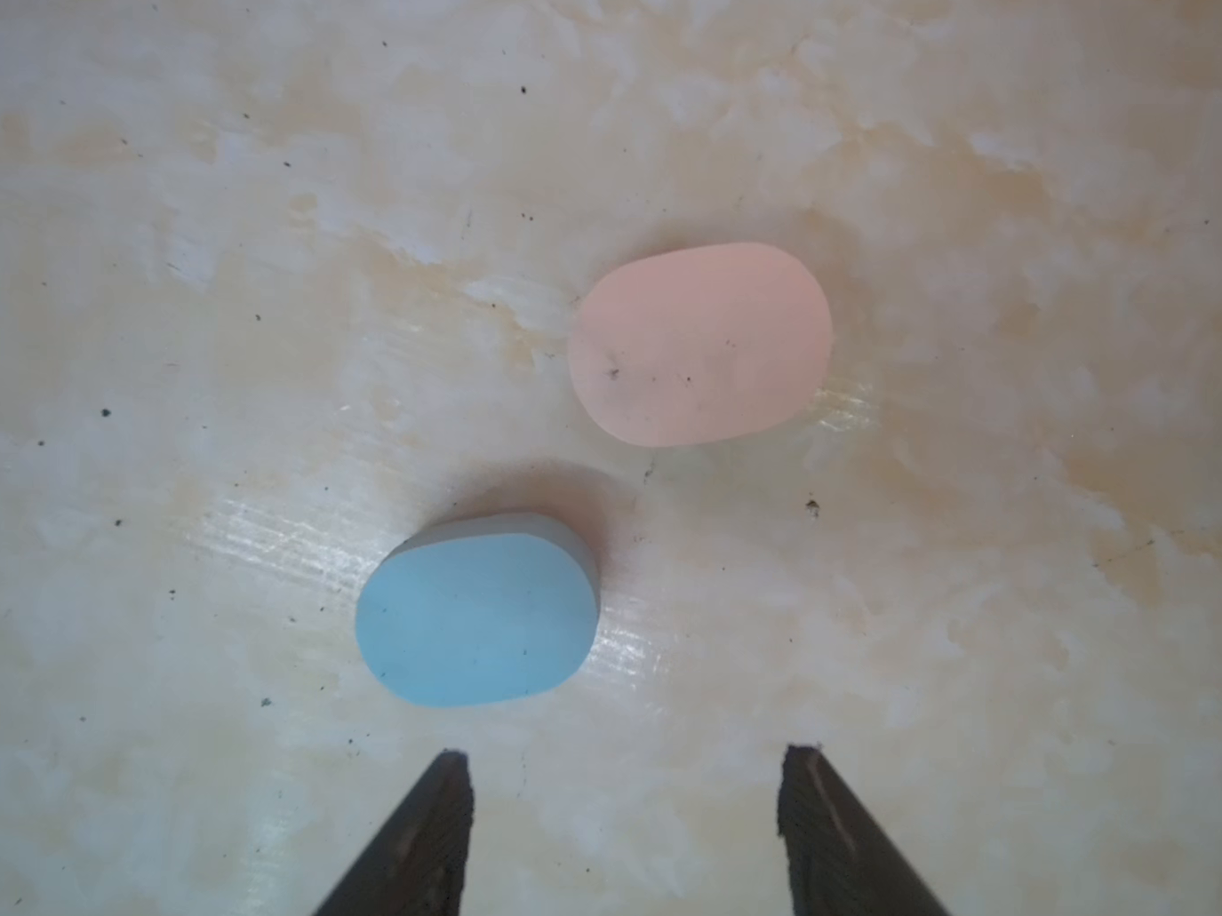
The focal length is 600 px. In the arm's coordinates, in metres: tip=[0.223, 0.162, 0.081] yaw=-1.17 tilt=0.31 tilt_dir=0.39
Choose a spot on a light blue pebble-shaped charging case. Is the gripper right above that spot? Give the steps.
Light blue pebble-shaped charging case: at (476, 609)
Going straight down, the gripper lands at: (623, 596)
Error right in the image: about -0.036 m
Error up in the image: about 0.007 m (measured parallel to the ground, though from here the point appears below the landing spot)
Image right, in the arm's axes = (cos(yaw), sin(yaw)) = (cos(-1.17), sin(-1.17)) = (0.390, -0.921)
Image up, in the arm's axes = (-sin(yaw), cos(yaw)) = (0.921, 0.390)
Move = error right * image right + error up * image up = -0.036 * (0.390, -0.921) + 0.007 * (0.921, 0.390) = (-0.008, 0.036) m
Target = tip + move = (0.223, 0.162) + (-0.008, 0.036) = (0.215, 0.198) m
Length of the move = sqrt((-0.008)^2 + 0.036^2) = 0.037 m
Lined up (within 0.02 m)? 0.037 >= 0.02, so no
